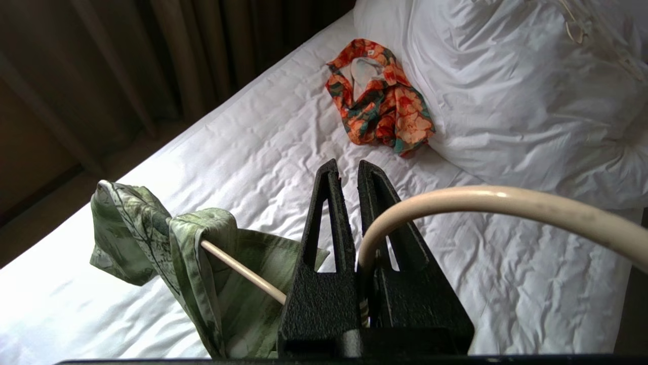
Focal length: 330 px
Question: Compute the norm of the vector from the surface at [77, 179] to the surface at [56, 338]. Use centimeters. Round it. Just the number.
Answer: 122

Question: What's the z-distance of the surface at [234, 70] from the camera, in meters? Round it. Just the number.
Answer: 1.78

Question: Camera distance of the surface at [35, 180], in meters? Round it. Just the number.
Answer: 1.50

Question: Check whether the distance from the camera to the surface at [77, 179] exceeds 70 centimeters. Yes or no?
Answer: yes

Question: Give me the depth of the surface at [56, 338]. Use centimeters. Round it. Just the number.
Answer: 62

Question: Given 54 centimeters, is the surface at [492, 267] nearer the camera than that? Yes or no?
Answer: no

